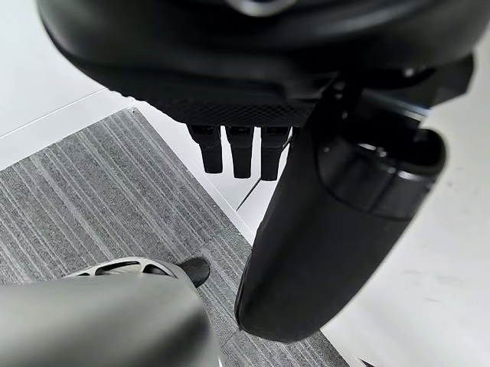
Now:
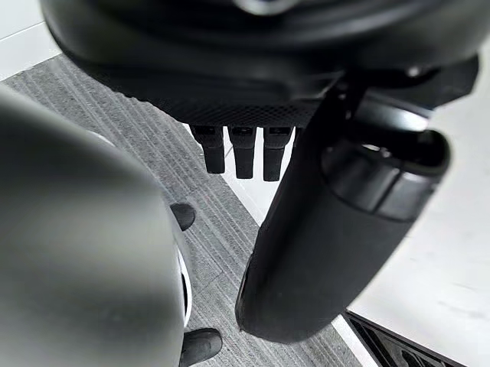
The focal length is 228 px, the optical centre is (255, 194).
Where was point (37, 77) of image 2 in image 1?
[66, 148]
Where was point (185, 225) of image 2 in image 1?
[201, 280]
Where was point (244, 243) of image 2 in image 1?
hidden
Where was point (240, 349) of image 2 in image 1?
out of view
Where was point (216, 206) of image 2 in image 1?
[230, 257]
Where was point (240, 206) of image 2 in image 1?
hidden
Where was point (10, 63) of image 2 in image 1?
[41, 138]
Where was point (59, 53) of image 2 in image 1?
[86, 125]
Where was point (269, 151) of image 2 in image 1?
on the gripper
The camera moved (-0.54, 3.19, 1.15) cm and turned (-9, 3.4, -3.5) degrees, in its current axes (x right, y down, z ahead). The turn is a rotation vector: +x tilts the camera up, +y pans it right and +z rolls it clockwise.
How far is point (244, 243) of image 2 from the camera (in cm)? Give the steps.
In image 1: hidden, so can't triangulate
Depth by eye ≈ 61.1 cm
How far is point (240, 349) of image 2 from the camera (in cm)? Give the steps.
In image 1: out of view, so can't triangulate
Depth by eye ≈ 57.5 cm
